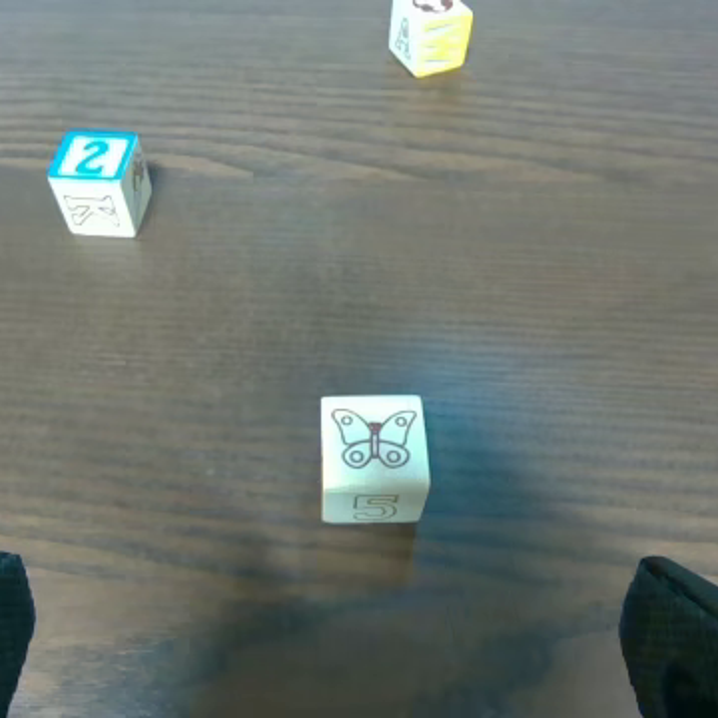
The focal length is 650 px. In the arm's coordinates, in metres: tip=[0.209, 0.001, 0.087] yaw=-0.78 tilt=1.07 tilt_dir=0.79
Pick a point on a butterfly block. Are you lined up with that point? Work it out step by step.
Butterfly block: pixel (371, 425)
Going straight down, the gripper lands at: (315, 693)
Error right in the image ≈ 0.016 m
Error up in the image ≈ 0.065 m
Image right, in the arm's axes = (cos(yaw), sin(yaw)) = (cos(-0.78), sin(-0.78)) = (0.711, -0.703)
Image up, in the arm's axes = (-sin(yaw), cos(yaw)) = (0.703, 0.711)
Move = error right × image right + error up × image up = 0.016 × (0.711, -0.703) + 0.065 × (0.703, 0.711) = (0.057, 0.035) m
Target = tip + move = (0.209, 0.001) + (0.057, 0.035) = (0.266, 0.036) m
Distance to move = √(0.057² + 0.035²) = 0.067 m
Lined up (within 0.02 m)? 0.067 ≥ 0.02, so no
